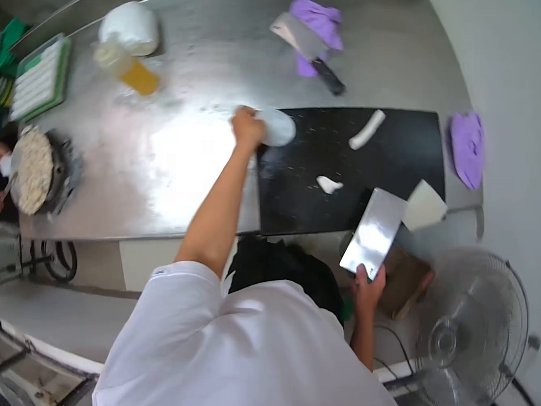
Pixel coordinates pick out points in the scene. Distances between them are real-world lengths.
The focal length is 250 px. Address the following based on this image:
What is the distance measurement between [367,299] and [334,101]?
487 mm

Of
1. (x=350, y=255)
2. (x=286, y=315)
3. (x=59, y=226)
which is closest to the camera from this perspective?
(x=286, y=315)

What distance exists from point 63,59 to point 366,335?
124.9 cm

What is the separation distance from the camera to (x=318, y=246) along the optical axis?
1420mm

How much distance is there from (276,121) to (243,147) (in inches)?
6.61

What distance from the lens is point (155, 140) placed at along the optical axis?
609mm

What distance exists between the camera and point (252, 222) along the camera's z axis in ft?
2.022

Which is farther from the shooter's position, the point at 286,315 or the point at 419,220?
the point at 419,220

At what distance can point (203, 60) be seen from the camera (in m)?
0.593

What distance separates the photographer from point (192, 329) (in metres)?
0.232

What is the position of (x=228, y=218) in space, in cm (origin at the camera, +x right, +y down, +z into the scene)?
(-6.9, 2.5, 40.7)

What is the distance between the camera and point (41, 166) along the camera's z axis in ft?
1.690

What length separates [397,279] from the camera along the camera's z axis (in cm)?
105.5

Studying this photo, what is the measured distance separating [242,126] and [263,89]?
174mm

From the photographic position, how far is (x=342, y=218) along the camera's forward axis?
612 mm

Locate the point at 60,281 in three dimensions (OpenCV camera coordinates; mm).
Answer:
(-1653, 652, 1386)

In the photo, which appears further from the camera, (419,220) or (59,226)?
(59,226)

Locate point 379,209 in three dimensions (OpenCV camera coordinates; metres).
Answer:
(0.262, 0.016, 0.554)

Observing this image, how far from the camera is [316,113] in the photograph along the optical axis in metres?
0.601

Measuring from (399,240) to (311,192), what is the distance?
33.21 inches

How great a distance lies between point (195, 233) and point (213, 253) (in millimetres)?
41

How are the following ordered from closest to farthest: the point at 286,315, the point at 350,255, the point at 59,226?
1. the point at 286,315
2. the point at 350,255
3. the point at 59,226
